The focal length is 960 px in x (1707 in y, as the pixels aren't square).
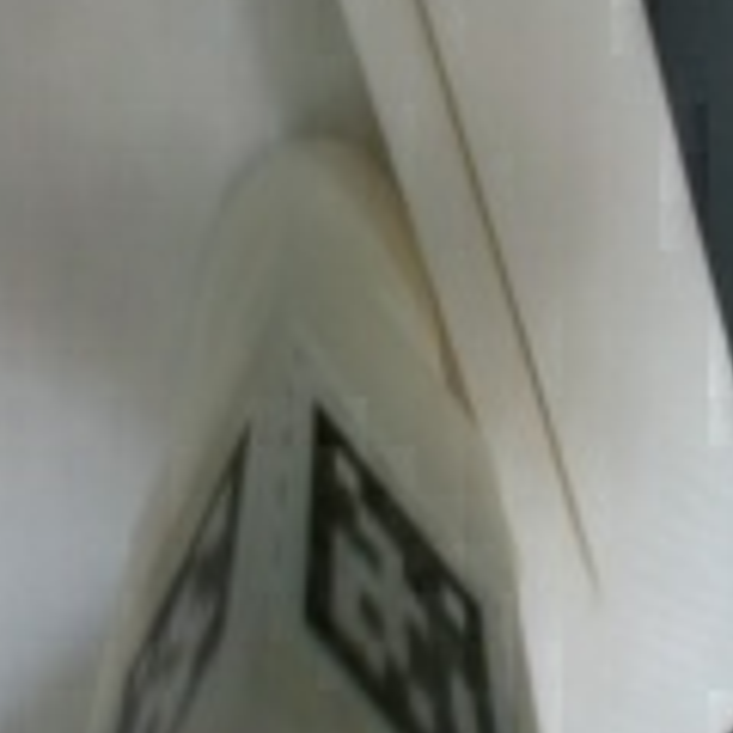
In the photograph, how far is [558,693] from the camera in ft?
0.42

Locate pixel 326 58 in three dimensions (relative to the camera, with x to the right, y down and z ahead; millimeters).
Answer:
(-5, -23, 127)

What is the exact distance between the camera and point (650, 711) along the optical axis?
0.13 meters

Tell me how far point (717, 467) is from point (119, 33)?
0.08m

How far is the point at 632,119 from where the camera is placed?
0.371 ft

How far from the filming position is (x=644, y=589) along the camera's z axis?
4.97 inches

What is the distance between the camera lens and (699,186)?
5.34 inches

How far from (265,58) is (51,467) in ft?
0.13

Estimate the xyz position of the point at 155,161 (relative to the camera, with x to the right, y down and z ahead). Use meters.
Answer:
(-0.028, -0.015, 0.127)

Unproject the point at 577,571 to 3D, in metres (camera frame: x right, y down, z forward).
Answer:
(0.027, 0.015, 0.126)

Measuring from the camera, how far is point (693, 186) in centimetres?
13.6

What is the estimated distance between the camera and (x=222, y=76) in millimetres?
127

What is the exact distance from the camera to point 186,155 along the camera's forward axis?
0.13 meters

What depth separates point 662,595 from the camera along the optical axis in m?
0.13
